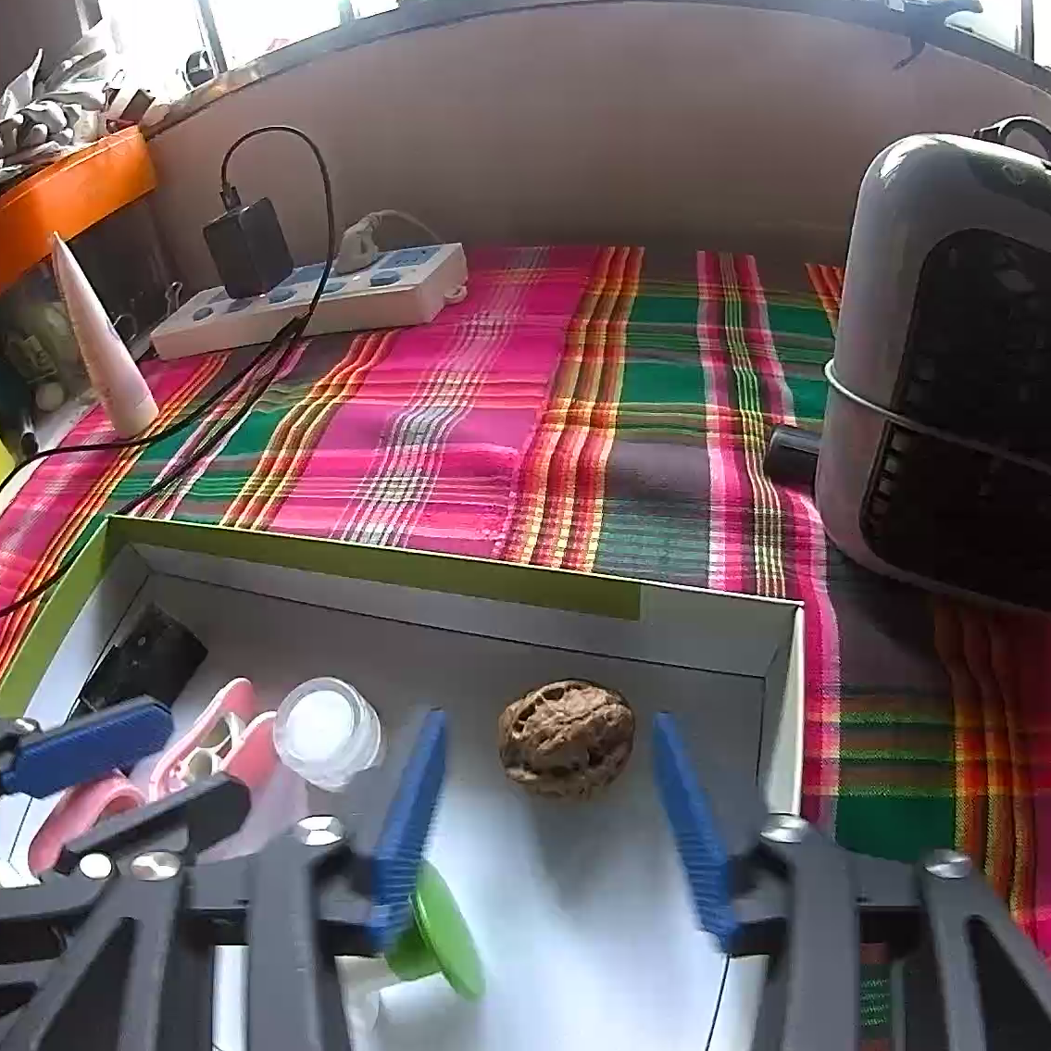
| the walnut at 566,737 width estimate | 1.2 in |
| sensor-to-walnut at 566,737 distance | 4.5 in |
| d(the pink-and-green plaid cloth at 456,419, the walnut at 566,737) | 6.3 in |
